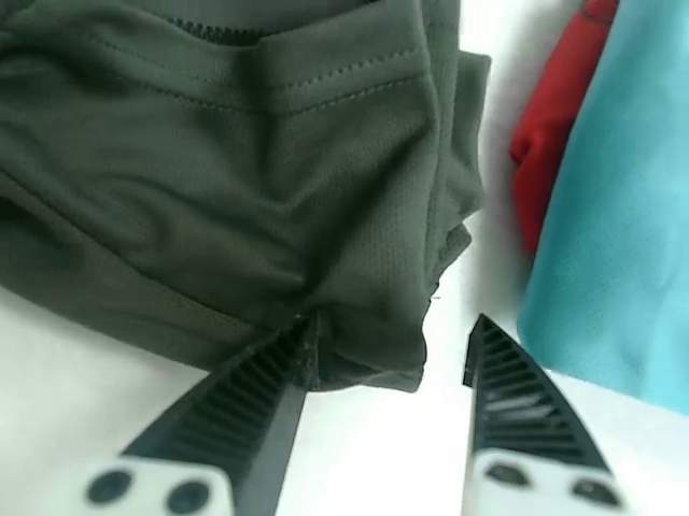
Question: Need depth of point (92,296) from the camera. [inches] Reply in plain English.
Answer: Point (92,296) is at a depth of 4.9 inches.

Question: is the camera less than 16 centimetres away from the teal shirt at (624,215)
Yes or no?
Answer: Yes.

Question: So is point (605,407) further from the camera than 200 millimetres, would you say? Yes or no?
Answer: No.

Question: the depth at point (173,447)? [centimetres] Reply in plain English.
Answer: Point (173,447) has a depth from the camera of 8.1 centimetres.

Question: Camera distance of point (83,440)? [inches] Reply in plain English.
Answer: The range from the camera to point (83,440) is 5.0 inches.

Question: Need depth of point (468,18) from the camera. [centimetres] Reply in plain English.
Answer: The z-distance from the camera to point (468,18) is 16.7 centimetres.

